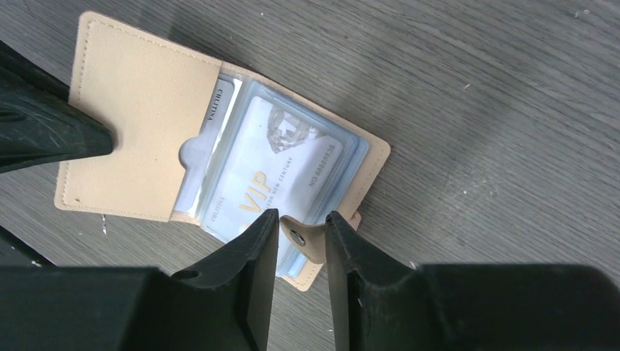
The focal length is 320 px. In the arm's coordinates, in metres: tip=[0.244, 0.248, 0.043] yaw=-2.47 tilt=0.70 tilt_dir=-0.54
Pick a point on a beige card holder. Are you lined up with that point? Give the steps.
Beige card holder: at (142, 80)
Going straight down, the gripper lands at: (311, 204)
Gap right in the picture ≈ -0.073 m
Gap up in the picture ≈ 0.063 m
Picture right, in the arm's axes = (cos(yaw), sin(yaw)) = (cos(-2.47), sin(-2.47)) = (-0.783, -0.622)
Picture up, in the arm's axes = (-sin(yaw), cos(yaw)) = (0.622, -0.783)
Move = gap right × picture right + gap up × picture up = -0.073 × (-0.783, -0.622) + 0.063 × (0.622, -0.783) = (0.096, -0.004) m
Target = tip + move = (0.244, 0.248) + (0.096, -0.004) = (0.340, 0.244) m
Length of the move = √(0.096² + (-0.004)²) = 0.096 m
Lined up (within 0.02 m)? 0.096 ≥ 0.02, so no
